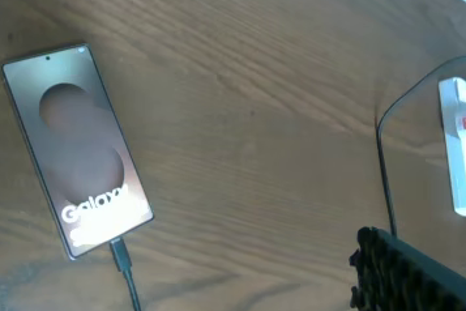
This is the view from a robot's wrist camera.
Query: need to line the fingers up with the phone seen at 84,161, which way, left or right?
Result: left
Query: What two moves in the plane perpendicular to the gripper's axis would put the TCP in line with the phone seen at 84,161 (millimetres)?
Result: left: 76 mm, then down: 121 mm
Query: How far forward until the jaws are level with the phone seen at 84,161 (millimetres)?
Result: ~214 mm
